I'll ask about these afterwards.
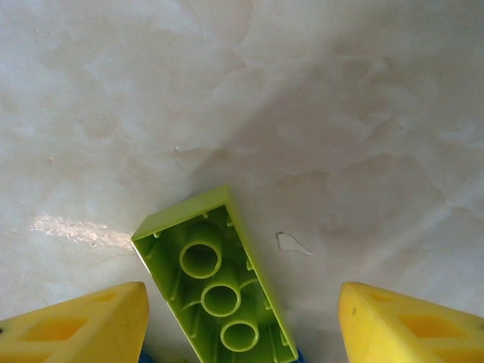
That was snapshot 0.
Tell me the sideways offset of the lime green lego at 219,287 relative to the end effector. Left by 9 millimeters.
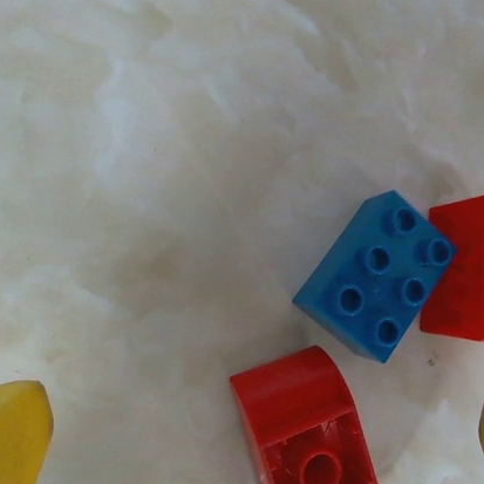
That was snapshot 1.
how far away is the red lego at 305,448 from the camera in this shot 134 millimeters.
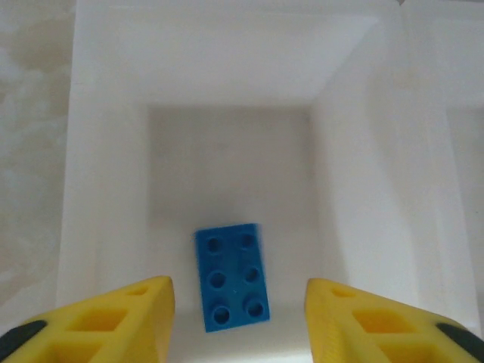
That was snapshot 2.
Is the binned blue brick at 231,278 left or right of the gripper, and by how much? Left by 4 millimeters.
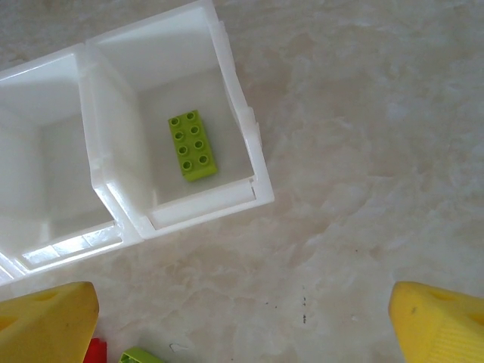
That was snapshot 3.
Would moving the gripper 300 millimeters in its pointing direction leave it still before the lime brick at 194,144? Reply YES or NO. NO.
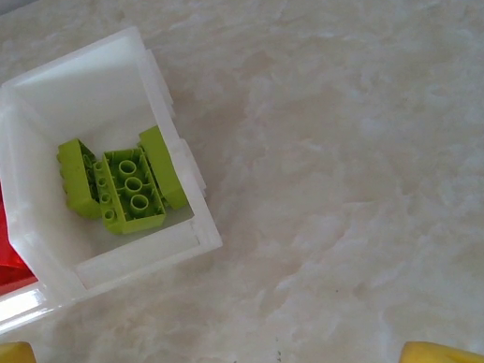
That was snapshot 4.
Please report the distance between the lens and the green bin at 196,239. 263 millimeters.
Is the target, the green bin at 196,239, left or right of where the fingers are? Left.
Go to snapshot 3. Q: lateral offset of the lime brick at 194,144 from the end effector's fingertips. Left by 44 millimeters.
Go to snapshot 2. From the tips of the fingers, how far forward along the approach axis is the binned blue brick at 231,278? 39 millimeters.
